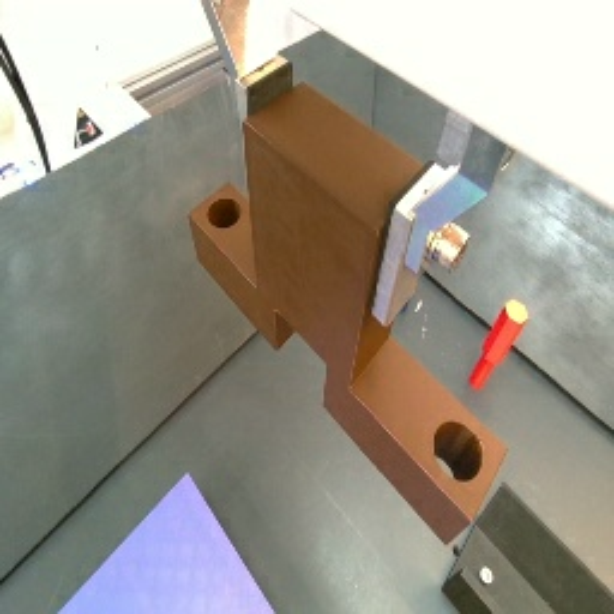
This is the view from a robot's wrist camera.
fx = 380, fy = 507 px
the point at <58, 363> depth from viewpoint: 33.7 cm
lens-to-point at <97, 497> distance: 35.8 cm
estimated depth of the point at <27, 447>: 32.6 cm
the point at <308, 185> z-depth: 13.1 cm
